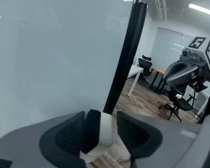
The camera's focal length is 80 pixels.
The camera sees the surface at (166, 89) at a depth of 2.64 m.
The distance from the camera to the surface at (150, 88) comes out to 2.75 m.
With the surface at (157, 113) set to zero depth, the surface at (145, 27) sits at 0.43 m.
Taking depth into account, the surface at (150, 88) and the black post seen at (127, 62) are 3.12 m apart.
In camera coordinates, the surface at (153, 55) has a depth of 2.84 m.
The black post seen at (127, 62) appears at a camera distance of 0.14 m.
